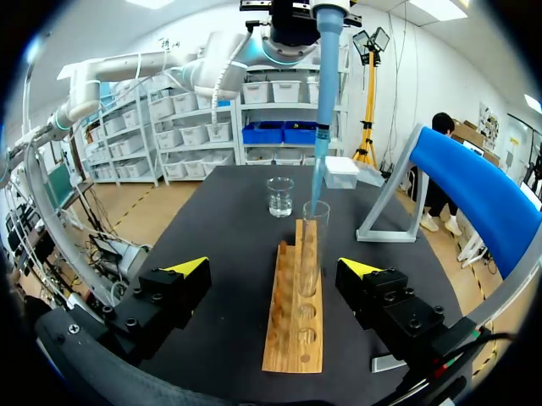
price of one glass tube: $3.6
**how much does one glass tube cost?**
one glass tube costs $3.6.

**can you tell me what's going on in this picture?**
a robot gripper is open over a dark table with a wooden rack, a clear glass tube and a clear cup, with another robot arm and shelves of bins in the background.

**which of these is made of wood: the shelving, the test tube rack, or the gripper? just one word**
rack

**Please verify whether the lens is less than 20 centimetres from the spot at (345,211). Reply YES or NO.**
NO

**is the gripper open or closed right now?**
the gripper is open, with a wide gap between its two fingers.

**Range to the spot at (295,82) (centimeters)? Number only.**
146.4

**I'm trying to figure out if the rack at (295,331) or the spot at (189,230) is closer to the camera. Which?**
rack at (295,331)

